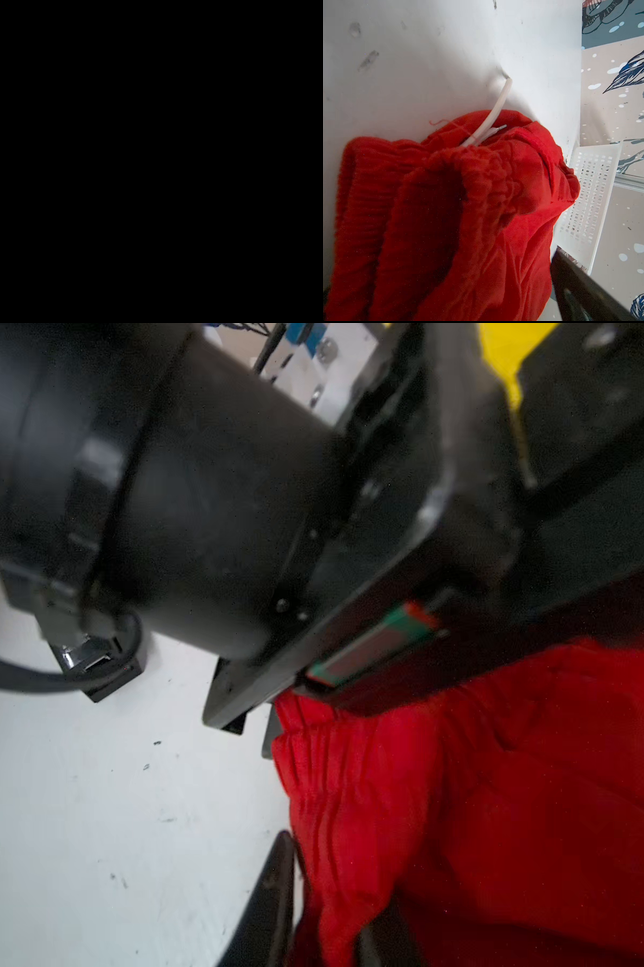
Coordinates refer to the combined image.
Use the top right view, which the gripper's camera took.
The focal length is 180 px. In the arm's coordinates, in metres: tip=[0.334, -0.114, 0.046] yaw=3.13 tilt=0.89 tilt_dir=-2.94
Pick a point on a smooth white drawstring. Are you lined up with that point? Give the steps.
Smooth white drawstring: at (493, 114)
Where the gripper would land if it went straight down: (416, 229)
Gap right in the picture ≈ 0.058 m
Gap up in the picture ≈ 0.066 m
Picture right, in the arm's axes = (cos(yaw), sin(yaw)) = (cos(3.13), sin(3.13)) = (-1.000, 0.012)
Picture up, in the arm's axes = (-sin(yaw), cos(yaw)) = (-0.012, -1.000)
Move = gap right * picture right + gap up * picture up = 0.058 * (-1.000, 0.012) + 0.066 * (-0.012, -1.000) = (-0.059, -0.065) m
Goal = tip + move = (0.334, -0.114) + (-0.059, -0.065) = (0.275, -0.179) m
Length of the move = sqrt((-0.059)^2 + (-0.065)^2) = 0.088 m
Lined up (within 0.02 m)? 0.088 >= 0.02, so no
